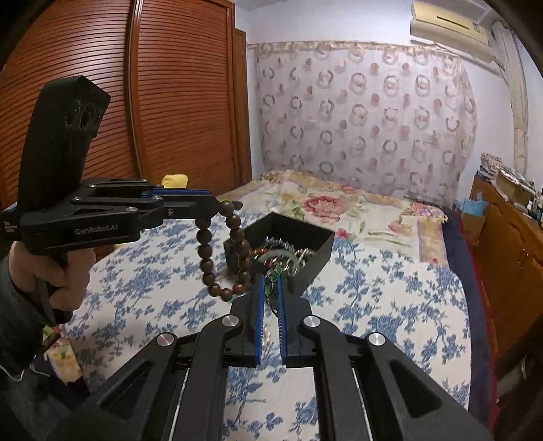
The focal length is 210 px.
Based on this photo, what's the distance between the spot at pixel 161,309 and the brown slatted wardrobe at 152,101?
A) 94.1 cm
B) 53.8 cm

A)

What depth would a depth sensor at the camera report for the brown slatted wardrobe at 152,101?
A) 23.1 cm
B) 33.9 cm
C) 73.2 cm
D) 49.8 cm

C)

Is the spot at pixel 167,229 set back farther from the camera than the spot at pixel 161,309?
A) No
B) Yes

B)

Quick one: depth of the spot at pixel 161,231?
A) 24.8 cm
B) 46.2 cm

B)

Work out how far the spot at pixel 192,305 is from the camera's viewpoint.
A) 27.7 cm
B) 129.8 cm
C) 281.2 cm
D) 59.9 cm

A)

